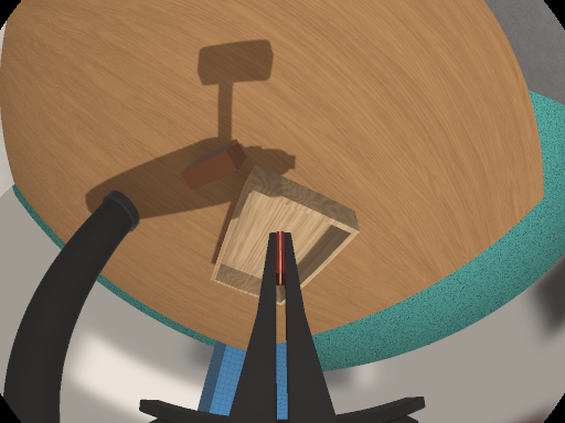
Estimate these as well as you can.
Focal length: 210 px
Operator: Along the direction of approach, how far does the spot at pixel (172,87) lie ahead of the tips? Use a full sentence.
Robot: The fingertips would draw even with the spot at pixel (172,87) after a forward move of 16.2 centimeters.
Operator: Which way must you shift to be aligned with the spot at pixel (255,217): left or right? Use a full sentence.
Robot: Relative to the gripper, the spot at pixel (255,217) is on the left.
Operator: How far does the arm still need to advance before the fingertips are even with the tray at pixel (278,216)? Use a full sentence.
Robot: Depth-wise, along the approach, the tray lies in front of the fingers by 12.7 centimeters.
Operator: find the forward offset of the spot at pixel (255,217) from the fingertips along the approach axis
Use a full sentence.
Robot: Measured along the approach axis, the fingertips are short of the spot at pixel (255,217) by 13.1 centimeters.
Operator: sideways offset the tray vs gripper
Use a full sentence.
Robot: For the fingers to line up with the tray, the hand should shift 0.2 centimeters to the left.
